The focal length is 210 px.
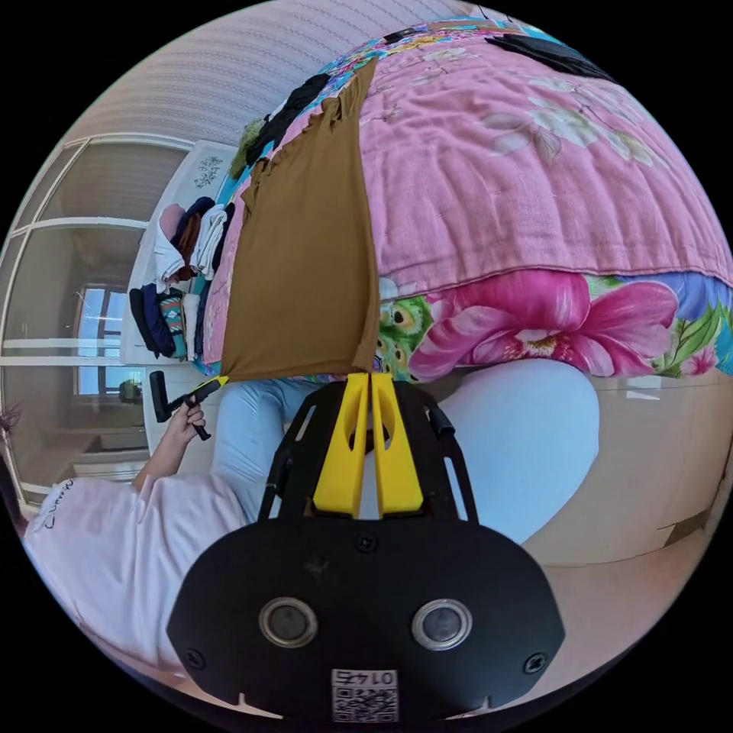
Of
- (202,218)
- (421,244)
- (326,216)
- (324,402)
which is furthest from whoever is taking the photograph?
(202,218)

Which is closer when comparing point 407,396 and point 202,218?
point 407,396

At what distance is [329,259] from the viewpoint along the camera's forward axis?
209 millimetres

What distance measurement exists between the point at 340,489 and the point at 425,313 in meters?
0.159

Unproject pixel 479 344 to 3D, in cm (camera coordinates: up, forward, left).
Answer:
(2.5, 17.3, -9.7)

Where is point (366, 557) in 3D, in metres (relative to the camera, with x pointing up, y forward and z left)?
(-0.044, 0.040, 0.001)

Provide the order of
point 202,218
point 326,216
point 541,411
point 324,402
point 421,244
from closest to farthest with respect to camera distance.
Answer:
point 324,402 → point 541,411 → point 421,244 → point 326,216 → point 202,218

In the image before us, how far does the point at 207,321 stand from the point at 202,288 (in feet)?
1.053

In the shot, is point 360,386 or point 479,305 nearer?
point 360,386

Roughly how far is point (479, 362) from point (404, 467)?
0.505 ft

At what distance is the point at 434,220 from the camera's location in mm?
145

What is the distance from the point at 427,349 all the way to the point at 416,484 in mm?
145

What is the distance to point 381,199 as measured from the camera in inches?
6.79

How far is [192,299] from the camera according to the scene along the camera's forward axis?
28.61 inches

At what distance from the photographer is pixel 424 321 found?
7.21 inches

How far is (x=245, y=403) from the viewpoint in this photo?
0.450 m

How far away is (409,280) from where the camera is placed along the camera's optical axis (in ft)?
0.578

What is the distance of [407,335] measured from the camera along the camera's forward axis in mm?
200

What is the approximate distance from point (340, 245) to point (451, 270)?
121mm

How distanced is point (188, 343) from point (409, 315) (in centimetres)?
101.6

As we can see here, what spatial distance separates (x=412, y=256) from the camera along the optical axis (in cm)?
16.5

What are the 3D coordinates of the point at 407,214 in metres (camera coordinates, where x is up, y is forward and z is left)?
(0.141, 0.158, -0.034)

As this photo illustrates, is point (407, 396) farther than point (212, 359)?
No
